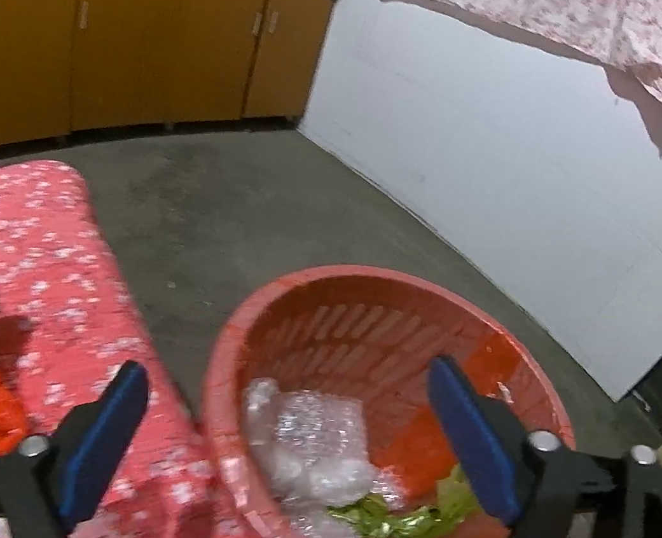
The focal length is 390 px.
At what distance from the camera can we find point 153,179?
1266 millimetres

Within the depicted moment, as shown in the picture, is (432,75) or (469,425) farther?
(432,75)

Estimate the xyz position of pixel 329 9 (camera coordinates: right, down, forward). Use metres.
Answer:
(0.021, -1.231, 1.570)

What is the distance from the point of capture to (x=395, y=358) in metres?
0.378

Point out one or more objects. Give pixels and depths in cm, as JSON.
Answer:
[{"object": "pink floral cloth", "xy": [56, 238], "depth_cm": 24.9}, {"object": "red plastic basket", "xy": [324, 295], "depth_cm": 31.8}, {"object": "green bag", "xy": [393, 517], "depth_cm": 31.1}]

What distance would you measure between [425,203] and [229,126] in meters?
1.032

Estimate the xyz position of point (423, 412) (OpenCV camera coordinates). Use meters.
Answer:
(0.101, 0.152, 0.390)

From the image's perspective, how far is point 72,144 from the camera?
1.294 metres

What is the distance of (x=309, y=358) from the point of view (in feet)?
1.163

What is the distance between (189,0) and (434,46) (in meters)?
0.963

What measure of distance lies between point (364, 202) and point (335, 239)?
33.1 centimetres

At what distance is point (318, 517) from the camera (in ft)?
0.942

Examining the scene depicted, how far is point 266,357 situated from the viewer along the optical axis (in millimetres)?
303

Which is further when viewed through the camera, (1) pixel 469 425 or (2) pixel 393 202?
(2) pixel 393 202

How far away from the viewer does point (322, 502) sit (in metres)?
0.295

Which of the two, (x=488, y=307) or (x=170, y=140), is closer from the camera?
(x=488, y=307)

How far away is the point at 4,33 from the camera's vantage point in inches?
31.09

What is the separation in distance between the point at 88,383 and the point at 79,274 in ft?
0.299
